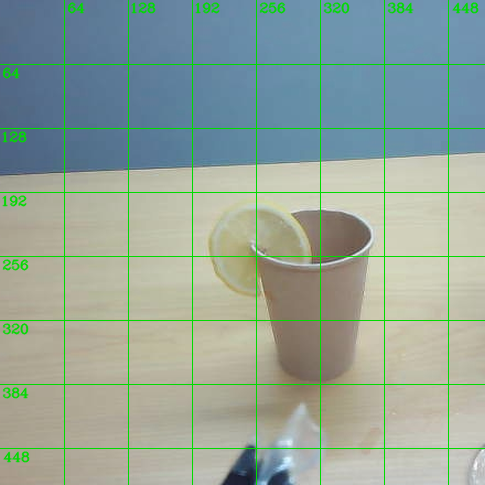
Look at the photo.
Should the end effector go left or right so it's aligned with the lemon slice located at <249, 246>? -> left
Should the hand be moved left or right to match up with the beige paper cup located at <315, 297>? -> right
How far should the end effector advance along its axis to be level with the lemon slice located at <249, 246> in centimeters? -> 19.5
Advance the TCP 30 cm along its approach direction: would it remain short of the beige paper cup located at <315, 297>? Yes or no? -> No.
